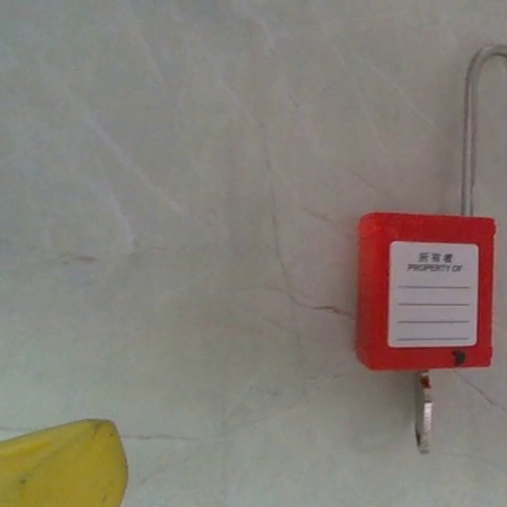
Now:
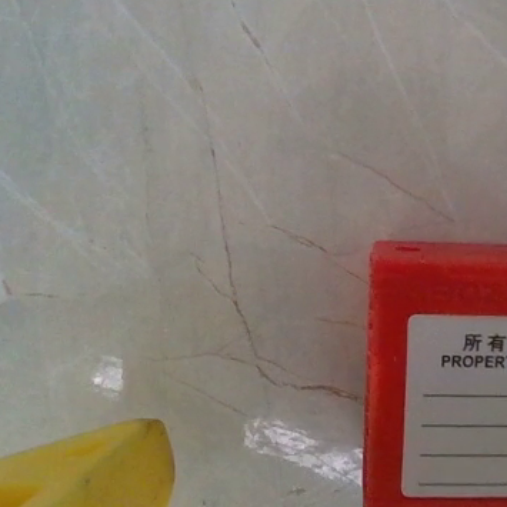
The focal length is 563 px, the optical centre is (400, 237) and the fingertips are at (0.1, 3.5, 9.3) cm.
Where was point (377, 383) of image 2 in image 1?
[374, 279]
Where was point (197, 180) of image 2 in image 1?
[259, 179]
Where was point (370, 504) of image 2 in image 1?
[369, 353]
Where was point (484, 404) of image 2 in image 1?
[431, 292]
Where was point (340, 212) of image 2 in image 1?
[340, 199]
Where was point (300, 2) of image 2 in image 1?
[321, 84]
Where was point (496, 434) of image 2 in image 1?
[437, 309]
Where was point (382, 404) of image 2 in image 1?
[376, 292]
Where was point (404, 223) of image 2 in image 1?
[376, 206]
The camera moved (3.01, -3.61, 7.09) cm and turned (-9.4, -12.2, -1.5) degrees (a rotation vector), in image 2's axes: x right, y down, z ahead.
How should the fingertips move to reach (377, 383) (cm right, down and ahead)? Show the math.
Same point in image 1: (374, 279)
Lens distortion: small
With the camera's turn undone = (374, 279) rotated by (9.4, 12.2, 1.5) degrees = (495, 187)
Disparity in y = 187 - 383 = -196 px
Pixels from centre = 187 - 237 = -50 px
Depth = (focal length * move down - pixels from centre * move ahead) / disparity = (563 * (-3.61) - (-50) * 7.09) / (-196) = (-2032.43 - (-354.5)) / (-196) = -1677.93 / (-196) = 8.6 cm
Right of the camera = (x - centre x) * depth / focal length = (377 - 400) * 8.6 / 563 = -0.4 cm
Down from the camera = (y - centre y) * depth / focal length = (383 - 237) * 8.6 / 563 = 2.2 cm
Offset = (right, down, depth) - fingertips = (-0.4, 2.2, 8.6) - (0.1, 3.5, 9.3) = (-0.5, -1.3, -0.7) cm
Is that point where the fingertips would close? maybe
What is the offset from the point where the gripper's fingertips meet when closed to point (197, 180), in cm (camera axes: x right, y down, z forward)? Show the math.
Same point in image 1: (259, 179)
Lens distortion: small
With the camera's turn undone = (259, 179) rotated by (9.4, 12.2, 1.5) degrees = (382, 84)
Disparity in x = 382 - 197 = 185 px
Pixels from centre = 382 - 400 = -18 px
Depth = (focal length * move right - pixels from centre * move ahead) / disparity = (563 * 3.01 - (-18) * 7.09) / 185 = (1694.63 - (-127.62)) / 185 = 1822.25 / 185 = 9.8 cm
Right of the camera = (x - centre x) * depth / focal length = (197 - 400) * 9.8 / 563 = -3.5 cm
Down from the camera = (y - centre y) * depth / focal length = (180 - 237) * 9.8 / 563 = -1.0 cm
Offset = (right, down, depth) - fingertips = (-3.5, -1.0, 9.8) - (0.1, 3.5, 9.3) = (-3.6, -4.5, 0.5) cm
Is that point where the fingertips would close? no
